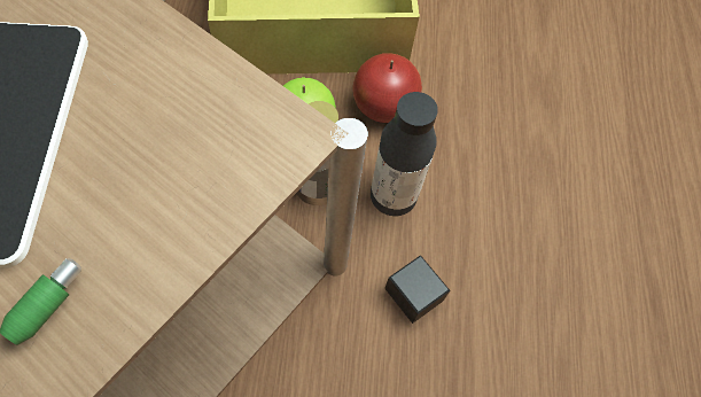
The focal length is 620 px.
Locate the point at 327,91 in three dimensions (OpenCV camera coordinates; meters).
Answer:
(-0.022, -0.100, 0.579)

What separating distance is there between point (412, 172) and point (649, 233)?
0.243 m

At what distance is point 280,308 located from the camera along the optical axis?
52.6cm

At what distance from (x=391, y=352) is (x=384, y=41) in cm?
29.4

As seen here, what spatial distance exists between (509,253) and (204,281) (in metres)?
0.335

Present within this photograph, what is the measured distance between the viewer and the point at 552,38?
0.681 meters

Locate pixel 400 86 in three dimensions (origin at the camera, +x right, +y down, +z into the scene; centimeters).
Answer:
(4.6, -10.2, 57.3)

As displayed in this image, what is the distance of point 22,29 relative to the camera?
1.204 ft

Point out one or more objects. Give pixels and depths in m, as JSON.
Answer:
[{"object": "bottle", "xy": [404, 155], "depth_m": 0.483}, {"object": "plug", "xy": [39, 303], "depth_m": 0.287}, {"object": "block", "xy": [417, 288], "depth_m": 0.513}]

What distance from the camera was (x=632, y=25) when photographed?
2.281 ft

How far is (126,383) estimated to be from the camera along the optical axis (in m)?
0.490

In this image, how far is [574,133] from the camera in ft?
2.063

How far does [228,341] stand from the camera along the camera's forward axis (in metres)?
0.511

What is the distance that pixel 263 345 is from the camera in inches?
20.33
